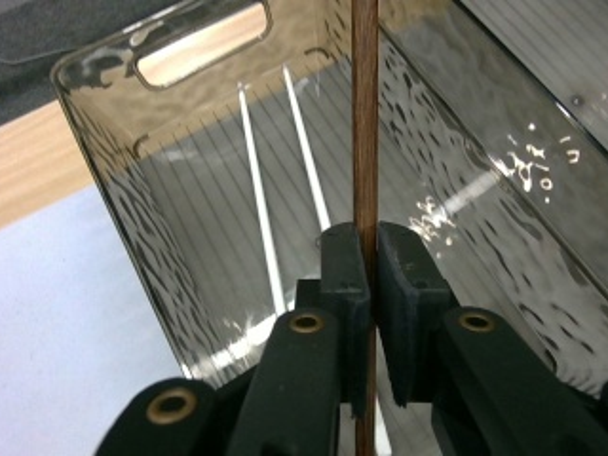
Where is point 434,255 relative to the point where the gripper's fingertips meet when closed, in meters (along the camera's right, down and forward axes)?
(0.058, 0.008, 0.121)

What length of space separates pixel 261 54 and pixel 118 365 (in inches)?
8.18

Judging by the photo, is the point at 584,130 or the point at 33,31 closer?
the point at 584,130

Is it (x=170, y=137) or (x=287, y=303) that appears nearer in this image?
(x=287, y=303)

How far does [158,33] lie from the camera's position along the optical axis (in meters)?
0.226

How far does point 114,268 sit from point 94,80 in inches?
4.22

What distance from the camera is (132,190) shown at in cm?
22.7

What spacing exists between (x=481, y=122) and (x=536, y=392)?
8.40 inches

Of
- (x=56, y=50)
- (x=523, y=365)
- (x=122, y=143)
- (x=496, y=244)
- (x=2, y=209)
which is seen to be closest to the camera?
(x=523, y=365)

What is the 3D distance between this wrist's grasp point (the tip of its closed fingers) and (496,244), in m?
0.123

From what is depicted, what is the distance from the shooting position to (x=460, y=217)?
229 millimetres

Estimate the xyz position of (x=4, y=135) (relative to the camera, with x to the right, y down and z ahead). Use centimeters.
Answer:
(-22.1, -6.8, 32.0)

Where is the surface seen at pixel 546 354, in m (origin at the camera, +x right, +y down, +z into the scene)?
(0.130, 0.068, 0.212)

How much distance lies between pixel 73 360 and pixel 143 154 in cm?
13.0

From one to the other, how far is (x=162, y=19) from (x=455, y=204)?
0.608ft

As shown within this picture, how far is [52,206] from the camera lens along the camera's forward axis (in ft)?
0.900

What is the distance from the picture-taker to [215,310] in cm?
23.7

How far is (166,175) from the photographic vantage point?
0.270 m

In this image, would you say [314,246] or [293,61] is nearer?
[314,246]

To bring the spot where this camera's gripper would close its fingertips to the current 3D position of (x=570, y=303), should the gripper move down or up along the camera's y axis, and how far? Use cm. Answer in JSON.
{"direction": "down", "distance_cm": 2.5}

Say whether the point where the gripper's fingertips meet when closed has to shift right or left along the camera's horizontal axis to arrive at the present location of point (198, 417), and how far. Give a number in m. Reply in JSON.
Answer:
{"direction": "left", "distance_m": 0.031}

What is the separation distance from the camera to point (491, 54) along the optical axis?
197mm

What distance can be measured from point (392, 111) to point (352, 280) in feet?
0.596

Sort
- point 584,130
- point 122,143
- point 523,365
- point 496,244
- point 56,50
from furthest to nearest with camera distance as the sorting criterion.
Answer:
point 56,50, point 122,143, point 496,244, point 584,130, point 523,365

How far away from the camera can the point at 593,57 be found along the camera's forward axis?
0.868ft

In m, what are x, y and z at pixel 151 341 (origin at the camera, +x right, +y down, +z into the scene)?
(-0.086, 0.064, 0.238)

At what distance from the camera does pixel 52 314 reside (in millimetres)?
251
